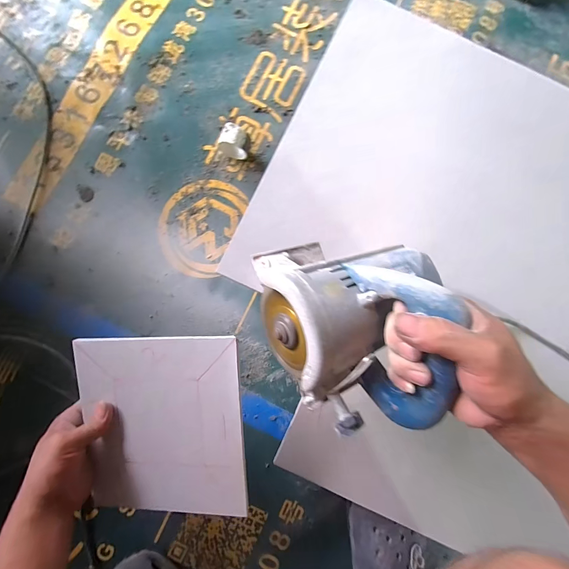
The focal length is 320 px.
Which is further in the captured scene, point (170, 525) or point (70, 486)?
point (170, 525)

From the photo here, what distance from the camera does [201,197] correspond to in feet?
1.76

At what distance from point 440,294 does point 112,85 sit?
24.68 inches

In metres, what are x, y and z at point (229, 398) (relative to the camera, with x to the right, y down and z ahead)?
(-0.060, 0.123, 0.334)

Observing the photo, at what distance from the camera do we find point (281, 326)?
30.4 cm

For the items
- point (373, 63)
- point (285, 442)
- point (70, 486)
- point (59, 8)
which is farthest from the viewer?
point (59, 8)

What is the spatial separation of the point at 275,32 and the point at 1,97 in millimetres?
490

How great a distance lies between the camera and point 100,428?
34.2 centimetres

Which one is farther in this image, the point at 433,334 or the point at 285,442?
the point at 285,442

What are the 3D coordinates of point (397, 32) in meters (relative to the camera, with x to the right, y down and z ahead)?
(0.175, -0.390, 0.503)

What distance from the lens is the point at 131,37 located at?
1.838 feet

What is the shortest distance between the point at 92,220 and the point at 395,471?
1.999ft

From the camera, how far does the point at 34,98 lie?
535mm

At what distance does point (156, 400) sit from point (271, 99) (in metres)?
0.52

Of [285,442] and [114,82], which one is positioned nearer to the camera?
[285,442]

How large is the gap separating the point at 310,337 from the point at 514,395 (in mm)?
144

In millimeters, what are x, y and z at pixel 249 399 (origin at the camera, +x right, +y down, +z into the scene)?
(-57, 184, 495)

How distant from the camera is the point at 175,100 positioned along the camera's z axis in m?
0.56

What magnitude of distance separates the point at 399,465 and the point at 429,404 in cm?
25.6

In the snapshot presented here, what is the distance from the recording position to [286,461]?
436 millimetres

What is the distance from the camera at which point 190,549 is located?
459 millimetres

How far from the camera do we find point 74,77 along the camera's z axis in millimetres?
546

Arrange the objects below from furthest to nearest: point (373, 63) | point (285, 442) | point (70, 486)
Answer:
point (373, 63) → point (285, 442) → point (70, 486)
